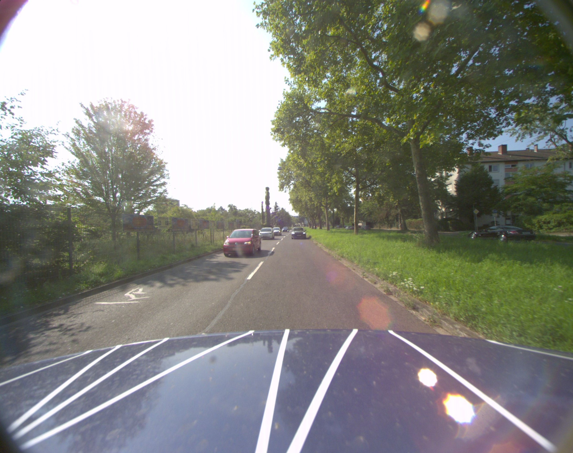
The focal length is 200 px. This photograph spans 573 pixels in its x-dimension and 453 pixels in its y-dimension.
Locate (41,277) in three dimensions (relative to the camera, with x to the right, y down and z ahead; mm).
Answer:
(-6207, 1228, 5070)

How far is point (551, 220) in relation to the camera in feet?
65.3

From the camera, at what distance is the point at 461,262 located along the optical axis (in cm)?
577

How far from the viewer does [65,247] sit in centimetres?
590

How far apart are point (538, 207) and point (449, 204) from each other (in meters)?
13.6

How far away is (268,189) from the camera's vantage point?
161 feet

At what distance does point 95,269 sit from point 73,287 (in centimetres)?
172

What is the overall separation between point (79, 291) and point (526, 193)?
1666 inches

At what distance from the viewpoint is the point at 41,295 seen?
15.6 ft

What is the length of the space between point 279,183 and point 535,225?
31329 mm

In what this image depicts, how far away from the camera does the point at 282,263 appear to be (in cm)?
912

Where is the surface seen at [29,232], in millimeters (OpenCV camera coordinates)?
(-6695, 89, 5218)

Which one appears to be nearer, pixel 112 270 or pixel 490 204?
pixel 112 270

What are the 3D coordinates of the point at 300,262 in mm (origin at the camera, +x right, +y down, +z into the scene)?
(594, 1543, 9112)

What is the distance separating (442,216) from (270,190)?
3791 cm

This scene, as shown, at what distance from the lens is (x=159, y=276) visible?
7209 mm

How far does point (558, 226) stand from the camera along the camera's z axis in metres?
19.9

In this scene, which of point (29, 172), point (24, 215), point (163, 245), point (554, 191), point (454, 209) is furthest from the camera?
point (454, 209)

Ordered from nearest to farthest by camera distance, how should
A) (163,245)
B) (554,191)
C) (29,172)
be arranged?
(29,172)
(163,245)
(554,191)

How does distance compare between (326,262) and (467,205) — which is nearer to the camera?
(326,262)

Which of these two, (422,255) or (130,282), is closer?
(130,282)

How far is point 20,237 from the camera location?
5231mm

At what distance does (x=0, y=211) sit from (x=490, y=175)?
50.8 metres
